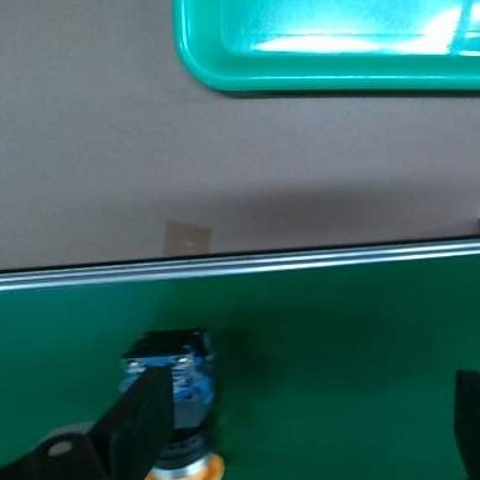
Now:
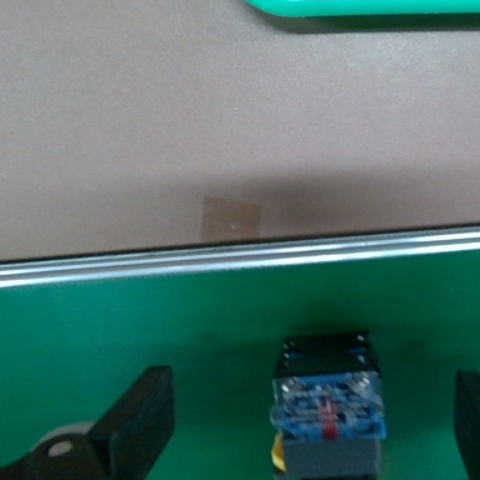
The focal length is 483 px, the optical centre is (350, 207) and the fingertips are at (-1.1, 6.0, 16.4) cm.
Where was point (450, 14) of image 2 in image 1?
[355, 85]
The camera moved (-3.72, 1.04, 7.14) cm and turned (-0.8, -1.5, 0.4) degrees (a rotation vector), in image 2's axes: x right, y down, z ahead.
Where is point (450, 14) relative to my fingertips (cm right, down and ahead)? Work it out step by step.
In image 1: (355, 85)
Lens distortion: small
With the camera's turn undone = (355, 85) rotated by (0.8, 1.5, -0.4) degrees = (367, 78)
Shift in x = 367 - 450 = -83 px
Pixels from centre = 367 - 350 = 17 px
Depth = (focal length * move right - pixels from centre * move ahead) / shift = (483 * (-3.72) - 17 * 7.14) / (-83) = (-1796.76 - 121.38) / (-83) = -1918.14 / (-83) = 23.1 cm
Right of the camera = (x - centre x) * depth / focal length = (450 - 350) * 23.1 / 483 = 4.8 cm
Down from the camera = (y - centre y) * depth / focal length = (14 - 207) * 23.1 / 483 = -9.2 cm
From the fingertips = (right, down, depth) - fingertips = (4.8, -9.2, 23.1) - (-1.1, 6.0, 16.4) = (5.9, -15.2, 6.7) cm
Between the fingers? no
